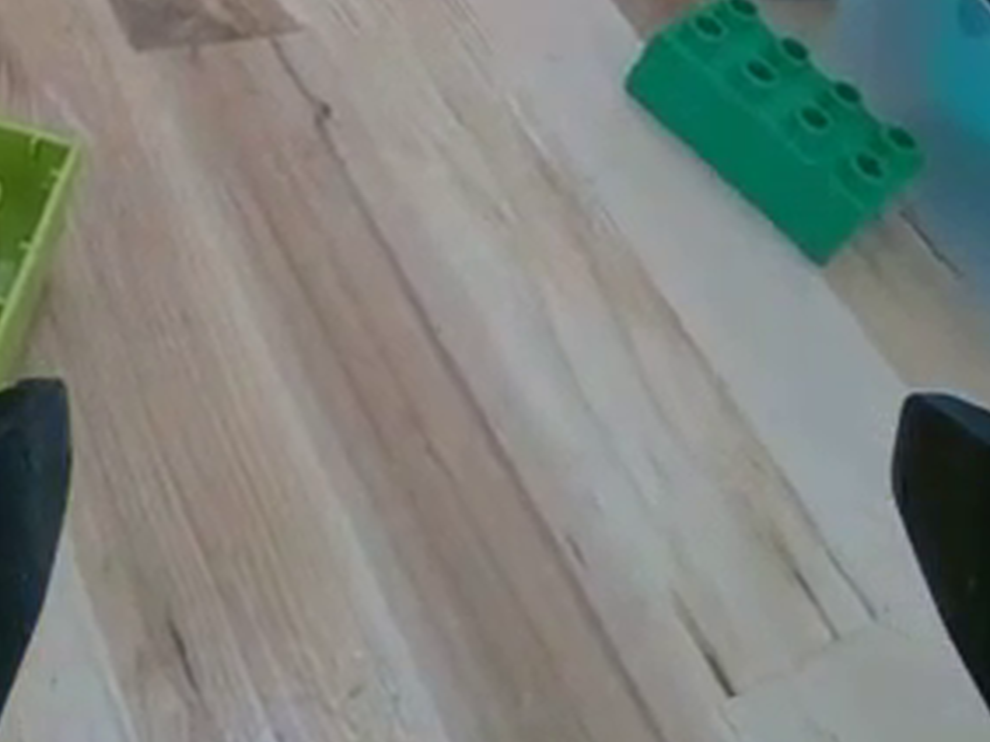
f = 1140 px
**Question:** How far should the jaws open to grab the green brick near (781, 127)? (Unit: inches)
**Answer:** 1.4 inches

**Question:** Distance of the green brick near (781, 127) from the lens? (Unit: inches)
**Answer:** 10.2 inches

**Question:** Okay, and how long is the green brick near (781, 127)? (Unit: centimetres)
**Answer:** 6.3 centimetres

